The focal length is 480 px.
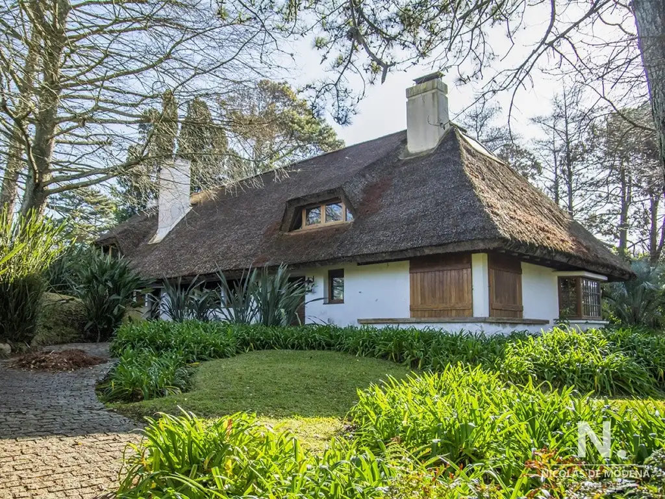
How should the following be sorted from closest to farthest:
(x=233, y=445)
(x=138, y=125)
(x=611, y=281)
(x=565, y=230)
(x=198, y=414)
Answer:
(x=233, y=445) < (x=198, y=414) < (x=138, y=125) < (x=565, y=230) < (x=611, y=281)

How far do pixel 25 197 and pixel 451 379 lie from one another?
9.40 metres

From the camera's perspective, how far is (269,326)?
988 cm

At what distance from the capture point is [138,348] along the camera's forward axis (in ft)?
24.8

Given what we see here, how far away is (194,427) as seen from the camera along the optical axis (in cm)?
312

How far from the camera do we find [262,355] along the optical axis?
7.49m

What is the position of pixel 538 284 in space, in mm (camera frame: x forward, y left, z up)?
(12164, -5165, -873)

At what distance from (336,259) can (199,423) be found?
26.9 feet

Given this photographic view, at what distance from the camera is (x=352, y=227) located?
11.6 m

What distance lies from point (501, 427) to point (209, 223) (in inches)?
588

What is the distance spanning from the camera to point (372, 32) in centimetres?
616

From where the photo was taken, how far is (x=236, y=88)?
8211 mm

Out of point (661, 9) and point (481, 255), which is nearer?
point (661, 9)

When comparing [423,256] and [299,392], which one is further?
[423,256]

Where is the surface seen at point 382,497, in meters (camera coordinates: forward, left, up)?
(2.01, -0.21, -1.03)

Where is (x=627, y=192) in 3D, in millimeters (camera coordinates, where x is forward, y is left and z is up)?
(21703, -13233, 2548)

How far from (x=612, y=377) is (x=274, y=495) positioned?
17.7 feet

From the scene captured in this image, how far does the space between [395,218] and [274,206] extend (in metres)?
5.36

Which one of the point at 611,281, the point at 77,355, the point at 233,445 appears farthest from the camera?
the point at 611,281

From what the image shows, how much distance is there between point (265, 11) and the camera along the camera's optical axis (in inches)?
230

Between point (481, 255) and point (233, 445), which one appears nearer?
point (233, 445)

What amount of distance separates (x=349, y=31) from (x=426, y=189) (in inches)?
227

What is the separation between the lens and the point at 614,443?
8.80 feet
